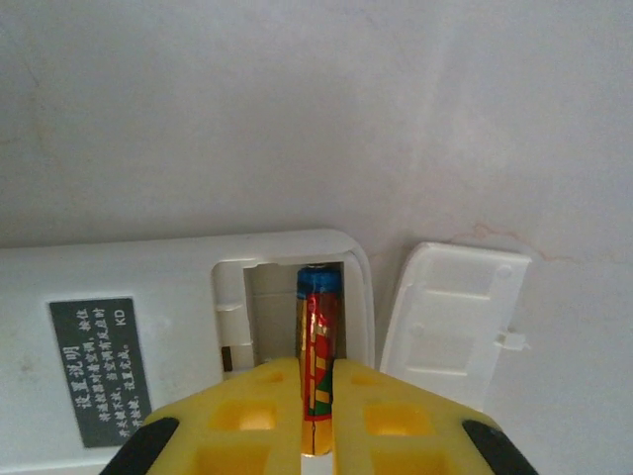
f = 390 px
Determine where the flat white plastic remote control lies with respect to the gripper's fingertips, reporting x, y, z in cm with camera axes x forward, y left, z up.
=> [-1.3, 3.6, 2.5]
In the camera's frame, with x forward, y left, z up, what is the (x, y, z) position of the loose white battery lid in cm?
=> [10.3, -3.6, -2.1]
